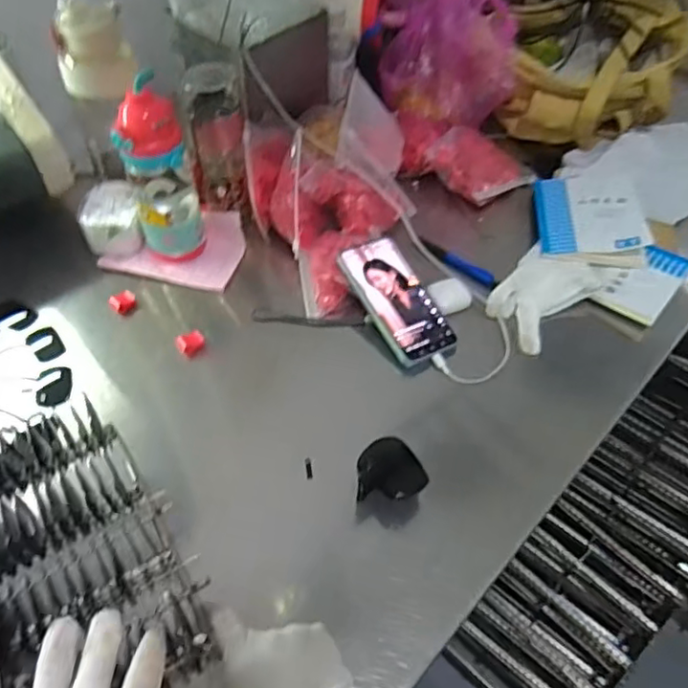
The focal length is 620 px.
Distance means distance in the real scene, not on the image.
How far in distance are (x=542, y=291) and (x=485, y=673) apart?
80.8cm

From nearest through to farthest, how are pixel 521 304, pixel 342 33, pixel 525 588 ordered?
pixel 521 304 < pixel 342 33 < pixel 525 588

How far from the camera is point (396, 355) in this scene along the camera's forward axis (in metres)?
0.686

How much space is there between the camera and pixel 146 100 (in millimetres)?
673

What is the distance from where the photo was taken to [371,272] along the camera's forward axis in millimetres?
724

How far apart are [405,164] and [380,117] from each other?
0.228ft

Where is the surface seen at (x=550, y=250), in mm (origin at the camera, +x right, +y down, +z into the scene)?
(252, -112, 789)

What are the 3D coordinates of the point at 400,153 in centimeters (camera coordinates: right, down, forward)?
(7.5, -25.6, 87.6)

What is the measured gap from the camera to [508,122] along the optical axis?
96.5 centimetres

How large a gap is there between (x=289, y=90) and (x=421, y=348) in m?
0.385

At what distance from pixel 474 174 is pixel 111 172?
1.589 ft

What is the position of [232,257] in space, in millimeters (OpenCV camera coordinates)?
(-145, -109, 806)

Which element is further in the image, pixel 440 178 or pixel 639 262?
pixel 440 178

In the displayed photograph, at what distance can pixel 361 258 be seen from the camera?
2.404 feet

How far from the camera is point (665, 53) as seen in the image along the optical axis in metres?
0.938

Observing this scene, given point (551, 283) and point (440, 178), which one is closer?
point (551, 283)

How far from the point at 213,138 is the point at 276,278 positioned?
201 mm

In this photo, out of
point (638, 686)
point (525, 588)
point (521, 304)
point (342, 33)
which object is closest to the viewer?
point (521, 304)

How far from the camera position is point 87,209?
0.785 m

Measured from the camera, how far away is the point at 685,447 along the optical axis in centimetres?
111.5

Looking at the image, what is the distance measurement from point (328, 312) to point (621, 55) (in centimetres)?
54.9

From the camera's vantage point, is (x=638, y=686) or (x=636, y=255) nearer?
(x=636, y=255)

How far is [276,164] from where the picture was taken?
2.592 ft
